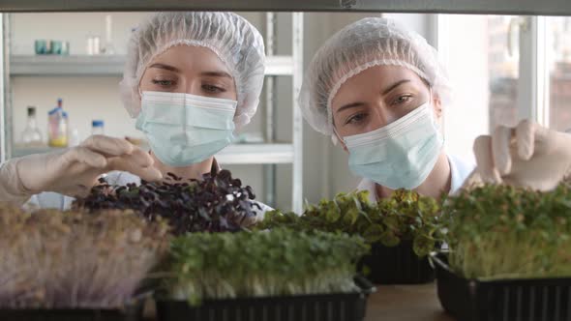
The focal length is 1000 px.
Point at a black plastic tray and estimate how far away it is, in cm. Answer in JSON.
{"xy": [397, 265], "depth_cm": 140.9}
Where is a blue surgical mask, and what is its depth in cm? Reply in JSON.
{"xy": [398, 150], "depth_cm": 168.0}
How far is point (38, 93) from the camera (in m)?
3.15
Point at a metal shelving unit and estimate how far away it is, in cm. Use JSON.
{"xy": [105, 65], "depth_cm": 284.3}
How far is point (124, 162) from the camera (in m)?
1.38
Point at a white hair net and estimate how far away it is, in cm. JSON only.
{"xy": [361, 58], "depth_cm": 177.0}
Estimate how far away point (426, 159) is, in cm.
171.2
